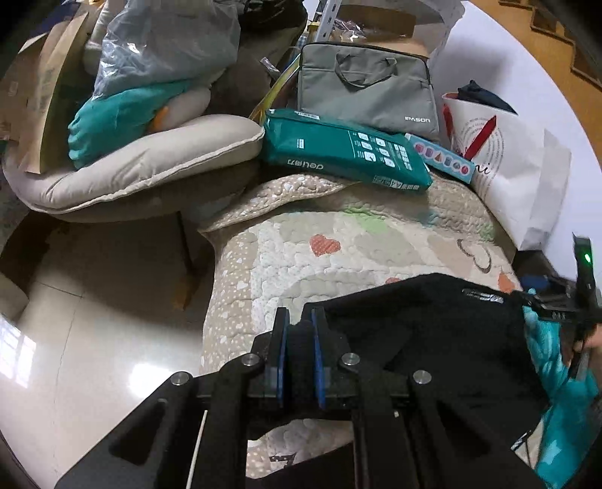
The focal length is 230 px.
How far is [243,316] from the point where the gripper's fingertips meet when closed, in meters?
0.14

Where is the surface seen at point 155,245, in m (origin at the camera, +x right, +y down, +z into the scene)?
(-0.484, -0.025, 0.664)

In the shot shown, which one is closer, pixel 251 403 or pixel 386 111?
pixel 251 403

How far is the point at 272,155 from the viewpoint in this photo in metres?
0.35

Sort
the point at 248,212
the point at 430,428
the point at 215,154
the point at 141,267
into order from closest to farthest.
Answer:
the point at 430,428
the point at 215,154
the point at 248,212
the point at 141,267

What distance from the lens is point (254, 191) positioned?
0.36 m

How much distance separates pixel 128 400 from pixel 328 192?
665mm

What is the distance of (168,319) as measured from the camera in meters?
0.53

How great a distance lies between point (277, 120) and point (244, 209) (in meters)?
0.19

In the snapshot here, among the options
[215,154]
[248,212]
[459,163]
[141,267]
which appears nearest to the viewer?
[215,154]

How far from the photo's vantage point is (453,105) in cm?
41.5

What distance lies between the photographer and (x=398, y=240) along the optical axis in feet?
1.26

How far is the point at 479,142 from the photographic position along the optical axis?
15.99 inches

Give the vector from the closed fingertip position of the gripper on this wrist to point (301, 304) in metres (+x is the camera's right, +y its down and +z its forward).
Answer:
(0.002, 0.025, 0.132)

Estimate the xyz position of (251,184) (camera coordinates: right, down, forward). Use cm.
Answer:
(-8.3, -11.6, 37.4)

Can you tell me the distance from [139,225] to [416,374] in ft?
2.99

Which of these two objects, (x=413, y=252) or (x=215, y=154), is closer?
(x=215, y=154)

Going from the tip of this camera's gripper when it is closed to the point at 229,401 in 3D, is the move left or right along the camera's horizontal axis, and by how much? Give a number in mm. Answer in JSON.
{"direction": "left", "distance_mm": 21}

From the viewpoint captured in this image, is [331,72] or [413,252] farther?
[331,72]

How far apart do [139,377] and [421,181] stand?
0.78 meters

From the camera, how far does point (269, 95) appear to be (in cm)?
48.3

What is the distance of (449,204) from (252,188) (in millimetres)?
446

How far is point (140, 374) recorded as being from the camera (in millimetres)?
415

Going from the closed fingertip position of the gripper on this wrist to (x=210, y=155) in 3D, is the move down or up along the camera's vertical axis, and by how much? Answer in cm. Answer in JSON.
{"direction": "up", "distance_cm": 16.4}

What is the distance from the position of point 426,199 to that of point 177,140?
1.604 ft

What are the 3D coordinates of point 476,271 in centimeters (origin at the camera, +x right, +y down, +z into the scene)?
(36.9, 3.9, 38.1)

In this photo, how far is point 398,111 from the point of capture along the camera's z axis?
0.48 meters
